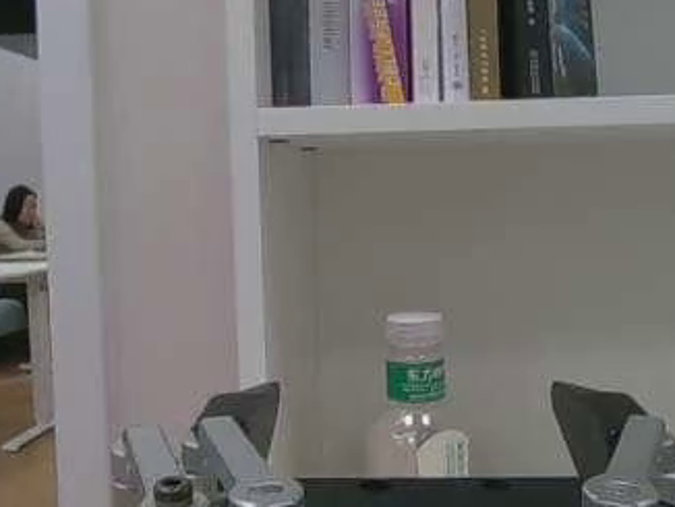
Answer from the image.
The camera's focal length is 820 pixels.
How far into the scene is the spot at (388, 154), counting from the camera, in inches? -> The spot at (388, 154) sits about 29.6 in away.
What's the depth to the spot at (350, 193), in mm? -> Roughly 760 mm.
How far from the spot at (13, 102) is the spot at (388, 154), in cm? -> The distance is about 628.0 cm.
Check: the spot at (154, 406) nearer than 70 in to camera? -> yes
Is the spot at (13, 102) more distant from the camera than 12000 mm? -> no
